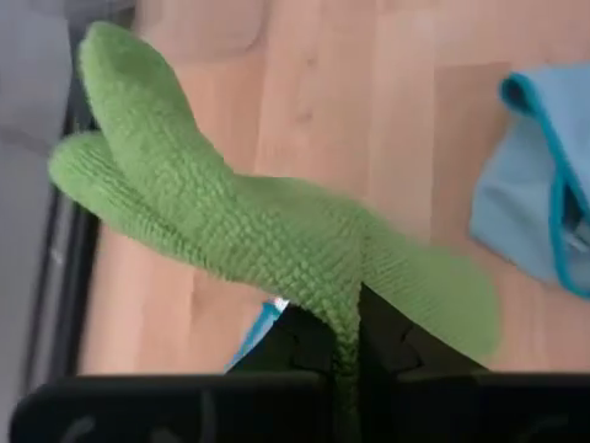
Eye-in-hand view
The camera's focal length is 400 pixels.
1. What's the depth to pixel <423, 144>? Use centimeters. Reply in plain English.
Relative to the camera, pixel <423, 144> sits at a depth of 28.5 centimeters.
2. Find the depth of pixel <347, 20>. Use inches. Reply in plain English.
The distance from the camera to pixel <347, 20> is 12.7 inches.
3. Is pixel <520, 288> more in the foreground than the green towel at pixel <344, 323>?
No.
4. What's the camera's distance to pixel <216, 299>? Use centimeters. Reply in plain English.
The camera is separated from pixel <216, 299> by 32.4 centimeters.
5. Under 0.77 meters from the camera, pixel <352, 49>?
Yes.
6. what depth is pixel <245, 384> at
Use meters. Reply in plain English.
The estimated depth of pixel <245, 384> from the camera is 0.035 meters.
